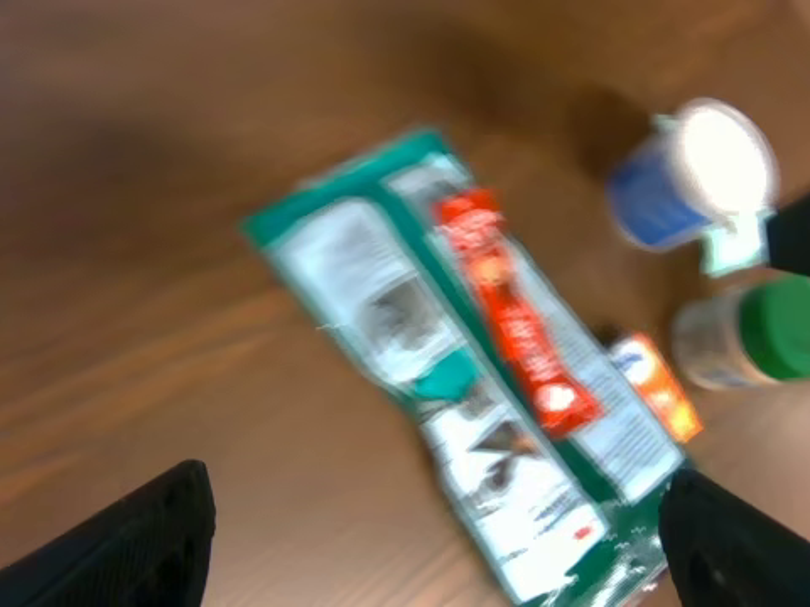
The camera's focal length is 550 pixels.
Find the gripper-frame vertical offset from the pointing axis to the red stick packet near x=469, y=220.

Move the gripper 0.027 metres down.

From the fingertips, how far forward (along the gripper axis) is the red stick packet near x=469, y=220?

0.247 metres.

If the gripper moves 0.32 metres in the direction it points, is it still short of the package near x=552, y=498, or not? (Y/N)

N

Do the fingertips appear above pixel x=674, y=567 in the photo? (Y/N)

Y.

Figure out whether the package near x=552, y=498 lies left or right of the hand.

It's right for the package near x=552, y=498.

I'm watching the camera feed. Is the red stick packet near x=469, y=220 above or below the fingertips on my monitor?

The red stick packet near x=469, y=220 appears above the fingertips in the picture.

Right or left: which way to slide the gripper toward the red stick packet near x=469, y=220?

Right, that's it.

